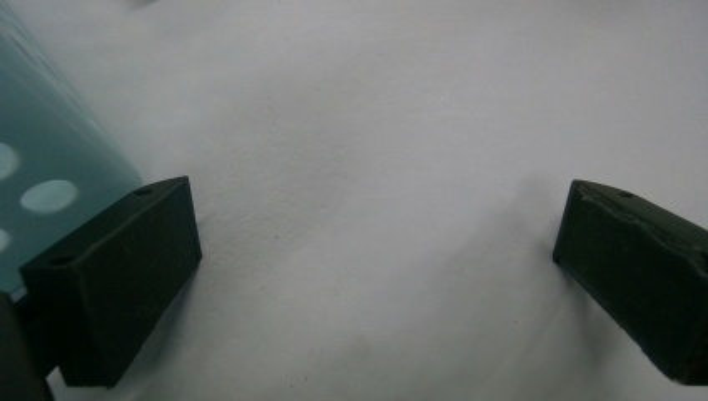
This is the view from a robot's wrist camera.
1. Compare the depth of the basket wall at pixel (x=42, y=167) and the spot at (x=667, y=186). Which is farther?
spot at (x=667, y=186)
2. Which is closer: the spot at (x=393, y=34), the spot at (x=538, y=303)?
spot at (x=538, y=303)
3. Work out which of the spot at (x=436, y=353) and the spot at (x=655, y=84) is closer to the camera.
spot at (x=436, y=353)
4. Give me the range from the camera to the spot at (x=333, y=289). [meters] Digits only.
0.090
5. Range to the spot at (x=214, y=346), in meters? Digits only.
0.084
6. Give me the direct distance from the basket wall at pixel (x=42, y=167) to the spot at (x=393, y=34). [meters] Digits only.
0.107
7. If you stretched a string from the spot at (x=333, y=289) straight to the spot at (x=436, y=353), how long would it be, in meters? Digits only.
0.029
